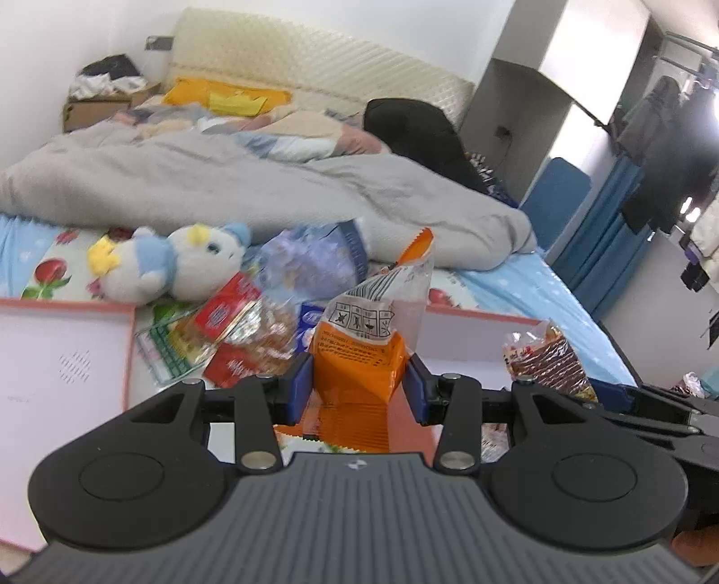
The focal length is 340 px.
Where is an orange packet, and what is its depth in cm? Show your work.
Location: (360, 360)
Opposite edges: (318, 322), (414, 346)
Size in pixels = sqrt((414 - 318)**2 + (346 - 322)**2) = 99 px
Actual size ~ 4.4 cm
Distance = focal length * actual size / size in pixels = 340 * 4.4 / 99 = 15.1 cm
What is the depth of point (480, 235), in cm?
86.9
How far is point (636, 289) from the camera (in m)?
1.85
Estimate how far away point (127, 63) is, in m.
1.27
